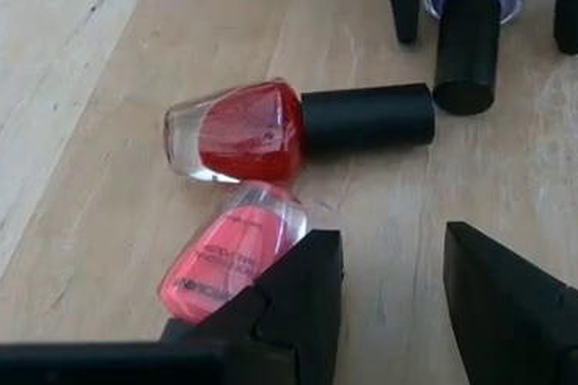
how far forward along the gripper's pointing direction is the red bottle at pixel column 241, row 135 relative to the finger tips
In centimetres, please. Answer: Estimated 1.4 centimetres.
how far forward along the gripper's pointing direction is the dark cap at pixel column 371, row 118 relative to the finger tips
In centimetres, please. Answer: Estimated 2.0 centimetres.
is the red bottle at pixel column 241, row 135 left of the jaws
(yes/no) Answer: Yes
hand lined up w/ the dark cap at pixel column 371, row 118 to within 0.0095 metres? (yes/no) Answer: No
